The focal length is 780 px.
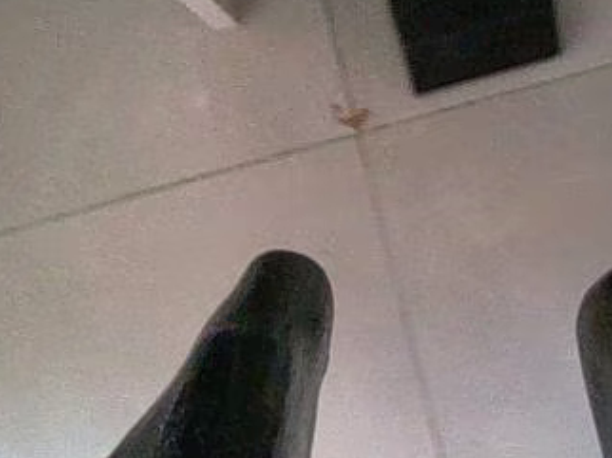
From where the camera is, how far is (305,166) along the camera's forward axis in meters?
0.604

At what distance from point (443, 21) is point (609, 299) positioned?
1.618 feet

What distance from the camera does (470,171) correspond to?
0.578 metres

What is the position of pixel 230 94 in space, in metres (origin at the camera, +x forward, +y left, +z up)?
(0.619, 0.056, 0.105)

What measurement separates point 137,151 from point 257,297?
56.2 centimetres

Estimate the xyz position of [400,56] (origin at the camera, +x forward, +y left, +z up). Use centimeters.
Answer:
(59.2, -7.3, 13.2)

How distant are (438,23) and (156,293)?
0.978 ft

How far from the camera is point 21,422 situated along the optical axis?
0.644 meters

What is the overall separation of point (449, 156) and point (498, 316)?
0.414 ft

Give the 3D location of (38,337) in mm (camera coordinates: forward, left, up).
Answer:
(645, 210, -87)

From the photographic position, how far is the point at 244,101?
61.7 centimetres

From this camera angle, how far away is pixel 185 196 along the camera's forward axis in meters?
0.623

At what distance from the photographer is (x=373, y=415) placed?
58.2 centimetres

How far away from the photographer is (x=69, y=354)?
2.096 feet

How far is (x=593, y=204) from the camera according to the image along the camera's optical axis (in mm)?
554

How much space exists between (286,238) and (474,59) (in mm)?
195

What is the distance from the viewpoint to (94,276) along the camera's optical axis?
638 mm

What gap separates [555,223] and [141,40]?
353 millimetres
